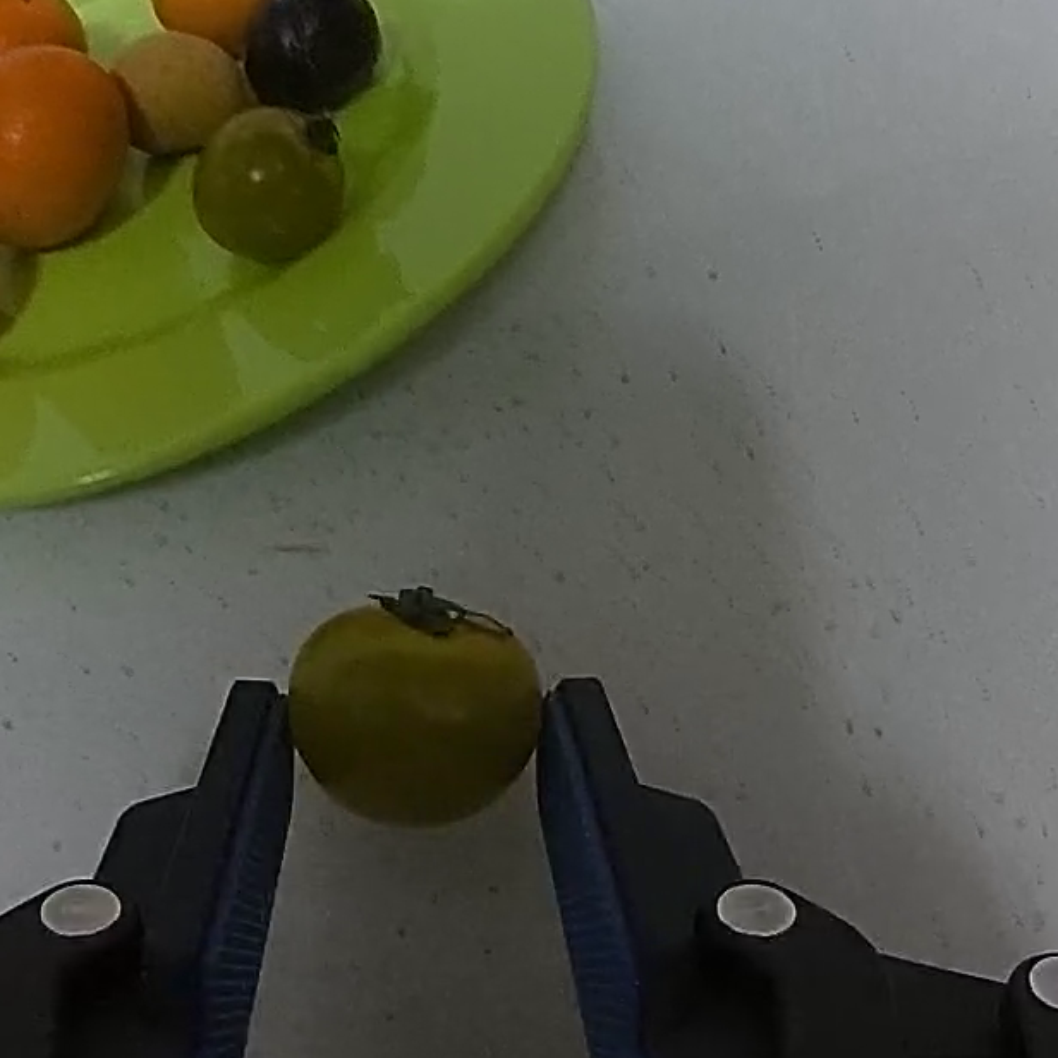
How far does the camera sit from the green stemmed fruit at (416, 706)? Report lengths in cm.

11.1cm

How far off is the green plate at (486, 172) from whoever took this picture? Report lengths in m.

0.185m

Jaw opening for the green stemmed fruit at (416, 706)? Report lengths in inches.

1.1in

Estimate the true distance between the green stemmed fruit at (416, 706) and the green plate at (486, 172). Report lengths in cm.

10.6cm

